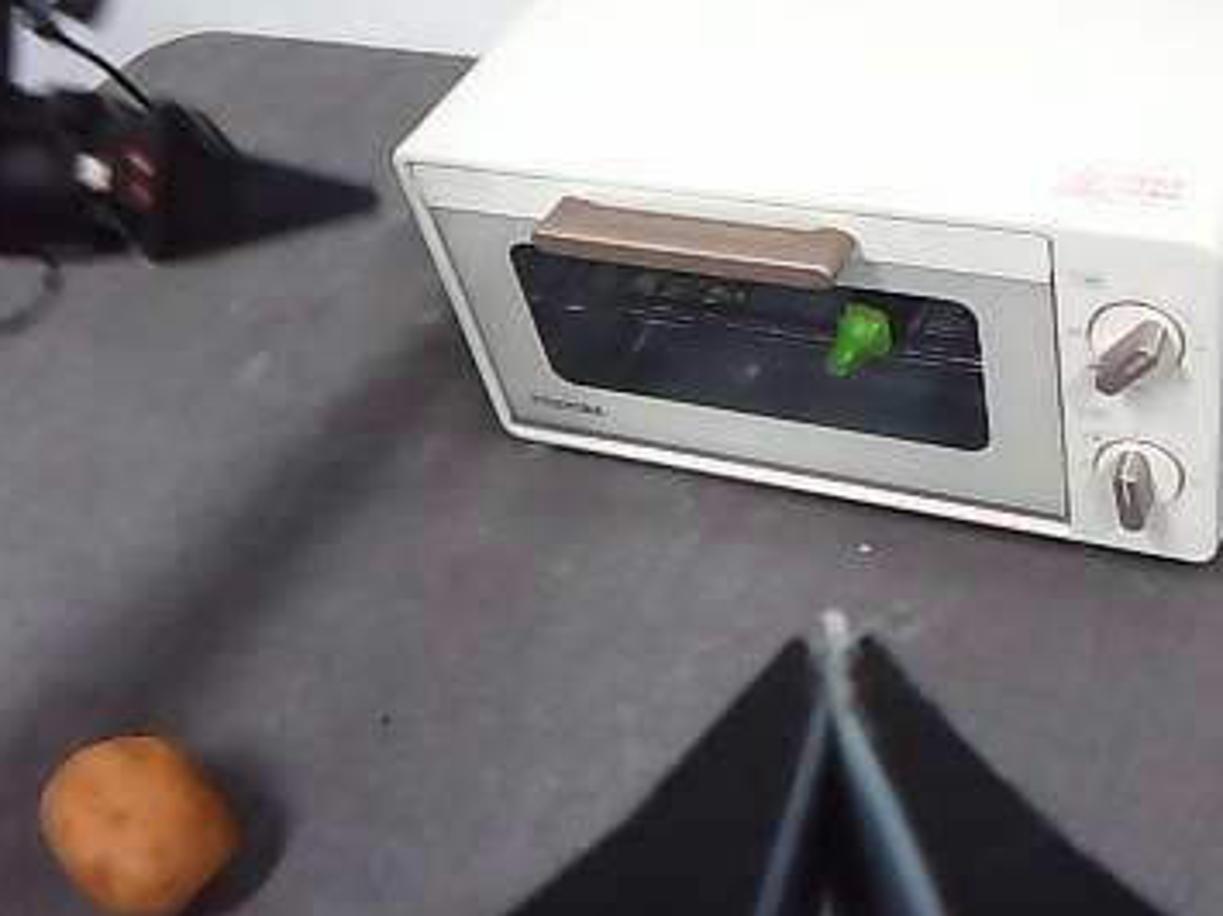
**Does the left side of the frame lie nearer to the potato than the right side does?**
Yes.

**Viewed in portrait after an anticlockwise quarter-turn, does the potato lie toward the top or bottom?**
Bottom.

